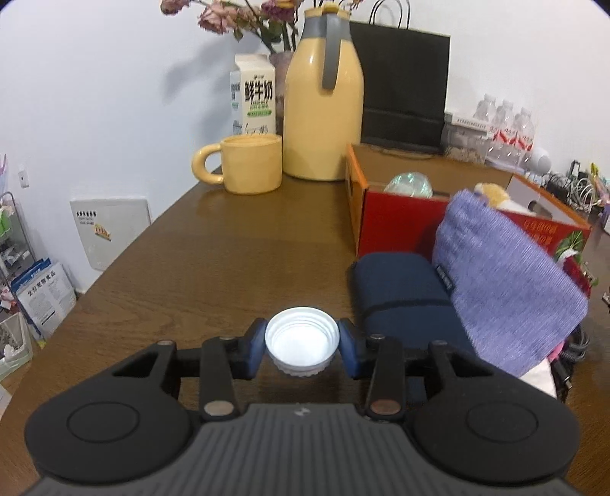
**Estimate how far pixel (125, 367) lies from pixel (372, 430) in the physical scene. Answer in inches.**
Somewhere around 3.0 in.

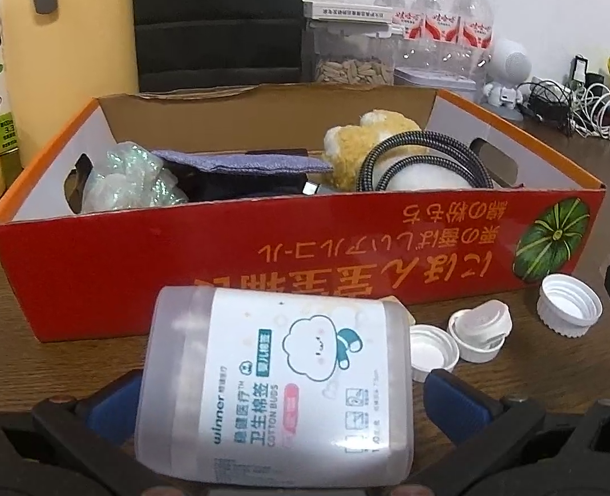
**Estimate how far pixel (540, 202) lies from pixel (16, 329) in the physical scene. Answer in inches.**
Somewhere around 11.4 in.

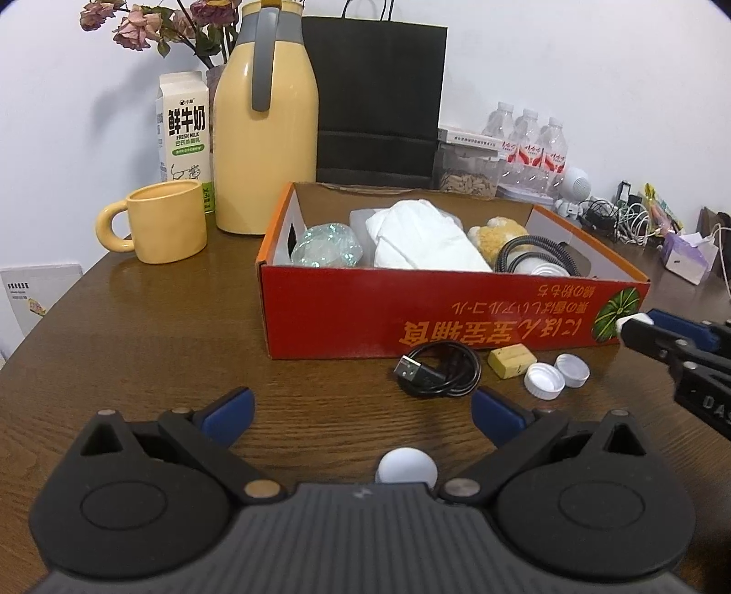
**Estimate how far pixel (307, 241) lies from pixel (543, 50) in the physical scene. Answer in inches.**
Somewhere around 27.1 in.

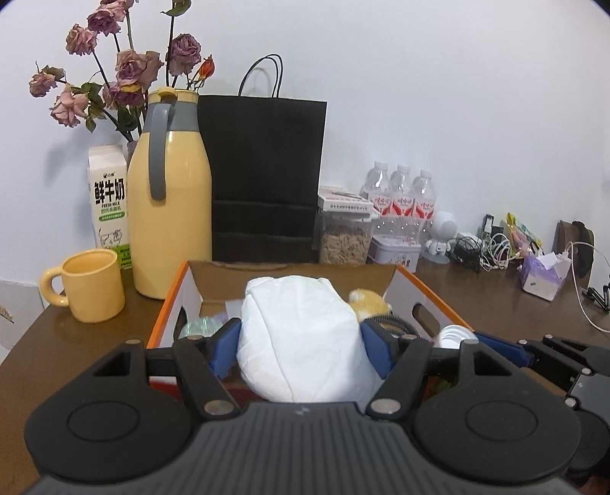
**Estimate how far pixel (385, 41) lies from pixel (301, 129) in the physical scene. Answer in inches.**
Somewhere around 14.0 in.

